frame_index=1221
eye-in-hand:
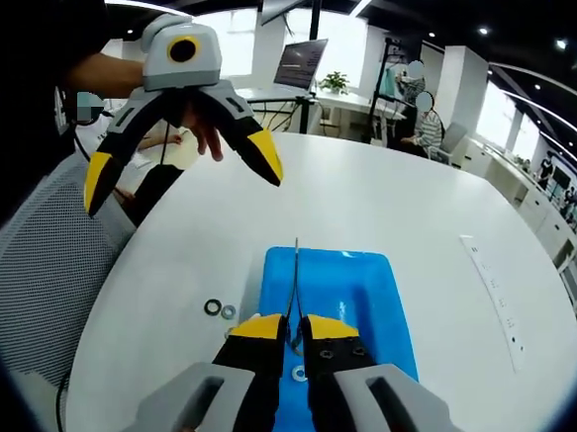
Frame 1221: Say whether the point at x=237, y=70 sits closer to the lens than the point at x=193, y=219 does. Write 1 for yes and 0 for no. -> 0
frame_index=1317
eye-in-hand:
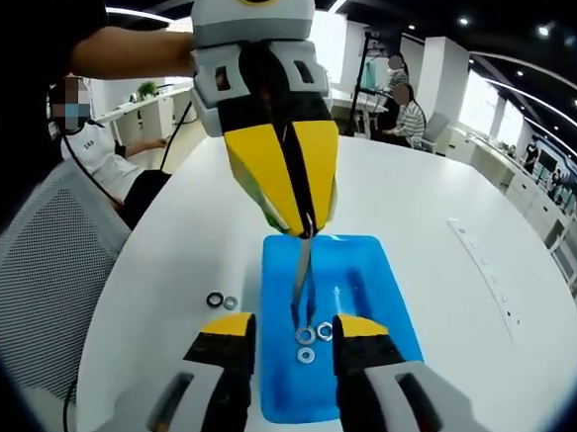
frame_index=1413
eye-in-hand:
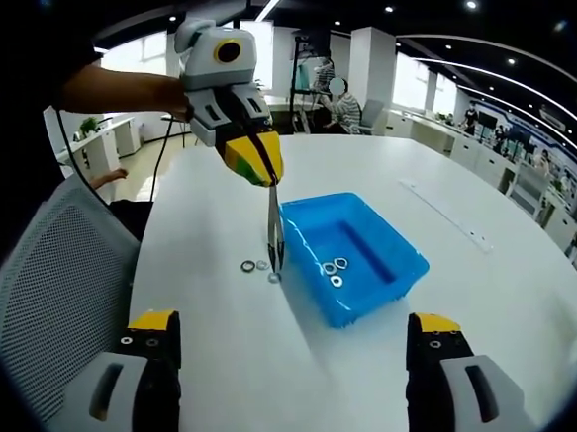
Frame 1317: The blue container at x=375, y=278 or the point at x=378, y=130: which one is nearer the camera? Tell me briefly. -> Going with the blue container at x=375, y=278.
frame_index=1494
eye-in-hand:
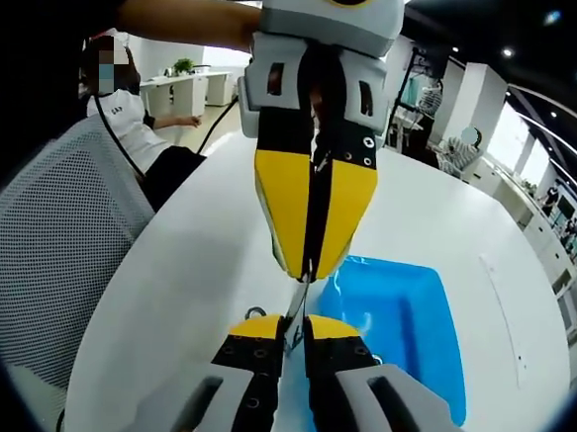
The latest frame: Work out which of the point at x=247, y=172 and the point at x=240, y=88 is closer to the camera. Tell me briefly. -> Should be the point at x=240, y=88.
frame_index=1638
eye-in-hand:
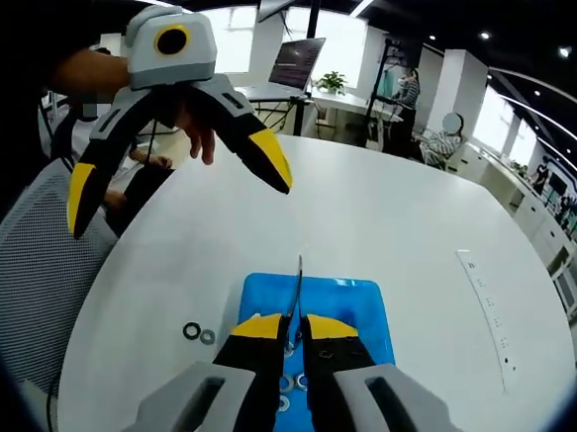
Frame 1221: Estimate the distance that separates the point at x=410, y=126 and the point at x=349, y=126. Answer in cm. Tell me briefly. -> Approximately 89.4 cm.
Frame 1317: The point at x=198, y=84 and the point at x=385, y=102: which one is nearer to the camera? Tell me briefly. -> The point at x=198, y=84, I think.
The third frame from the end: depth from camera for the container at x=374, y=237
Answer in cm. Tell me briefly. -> The depth is 26.7 cm.
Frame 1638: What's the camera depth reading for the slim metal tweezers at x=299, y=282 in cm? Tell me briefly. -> It's about 17.5 cm away.
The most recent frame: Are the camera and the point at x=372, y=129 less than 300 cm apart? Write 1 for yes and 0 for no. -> 1
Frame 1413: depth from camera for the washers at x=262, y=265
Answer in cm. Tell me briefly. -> 25.5 cm from the camera.
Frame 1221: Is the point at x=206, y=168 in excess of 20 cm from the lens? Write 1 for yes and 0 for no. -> 1
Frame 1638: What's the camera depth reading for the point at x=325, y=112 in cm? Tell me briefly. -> Maybe 339.2 cm.
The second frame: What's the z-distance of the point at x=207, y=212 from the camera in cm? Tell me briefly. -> It's 31.2 cm away.
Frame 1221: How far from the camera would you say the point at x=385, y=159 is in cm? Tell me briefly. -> Roughly 57.0 cm from the viewpoint.
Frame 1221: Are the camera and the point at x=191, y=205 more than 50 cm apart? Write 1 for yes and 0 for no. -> 0
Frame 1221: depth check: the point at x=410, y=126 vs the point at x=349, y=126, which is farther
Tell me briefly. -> The point at x=349, y=126 is deeper.
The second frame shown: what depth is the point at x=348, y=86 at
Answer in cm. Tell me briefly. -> 342.4 cm, roughly.
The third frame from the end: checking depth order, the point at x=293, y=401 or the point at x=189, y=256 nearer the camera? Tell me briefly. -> The point at x=293, y=401 is nearer.
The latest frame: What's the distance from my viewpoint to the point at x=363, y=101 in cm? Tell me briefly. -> It's about 236.8 cm away.
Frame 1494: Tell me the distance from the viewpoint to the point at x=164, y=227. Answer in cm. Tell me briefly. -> It's roughly 22.7 cm from the lens.
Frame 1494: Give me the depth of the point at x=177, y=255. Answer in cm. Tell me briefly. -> The point at x=177, y=255 sits about 20.2 cm away.
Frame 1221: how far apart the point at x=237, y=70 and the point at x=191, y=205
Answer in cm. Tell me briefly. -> My estimate is 427.5 cm.
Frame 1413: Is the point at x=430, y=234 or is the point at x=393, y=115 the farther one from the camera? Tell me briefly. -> It's the point at x=393, y=115.
